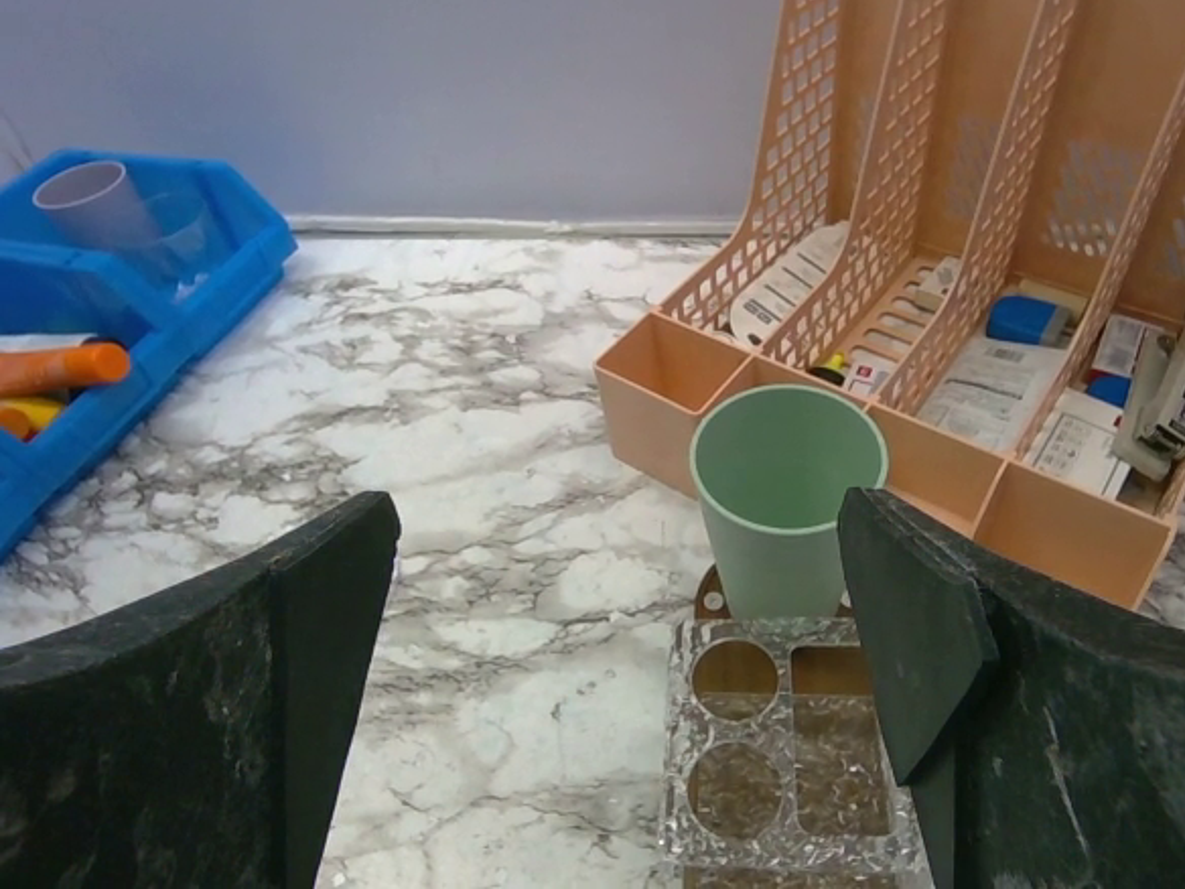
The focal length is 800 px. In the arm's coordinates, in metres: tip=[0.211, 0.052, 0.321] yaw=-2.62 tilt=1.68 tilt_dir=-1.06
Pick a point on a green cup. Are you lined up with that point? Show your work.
Green cup: at (778, 453)
Going straight down, the gripper lands at: (689, 852)
Gap right in the image ≈ 0.056 m
Gap up in the image ≈ 0.179 m
Image right, in the arm's axes = (cos(yaw), sin(yaw)) = (cos(-2.62), sin(-2.62)) = (-0.867, -0.498)
Image up, in the arm's axes = (-sin(yaw), cos(yaw)) = (0.498, -0.867)
Move = gap right × image right + gap up × image up = 0.056 × (-0.867, -0.498) + 0.179 × (0.498, -0.867) = (0.041, -0.183) m
Goal = tip + move = (0.211, 0.052) + (0.041, -0.183) = (0.252, -0.131) m
Length of the move = √(0.041² + (-0.183)²) = 0.188 m
Lined up (within 0.02 m)? 0.188 ≥ 0.02, so no
